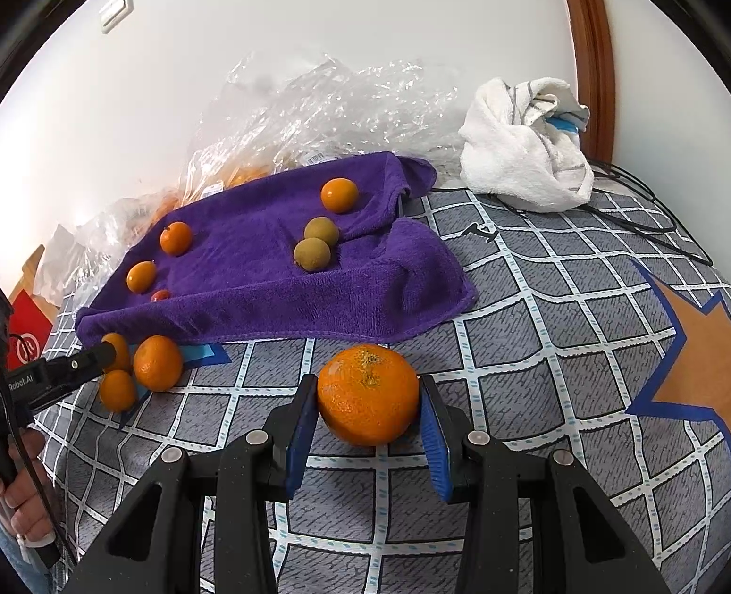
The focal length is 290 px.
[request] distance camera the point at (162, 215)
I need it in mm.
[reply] 383 millimetres
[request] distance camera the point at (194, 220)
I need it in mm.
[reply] 330 millimetres
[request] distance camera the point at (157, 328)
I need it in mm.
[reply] 179 millimetres
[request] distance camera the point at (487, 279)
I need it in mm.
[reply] 167 millimetres
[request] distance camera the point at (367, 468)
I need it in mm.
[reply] 107 millimetres
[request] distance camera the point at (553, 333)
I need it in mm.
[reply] 127 millimetres
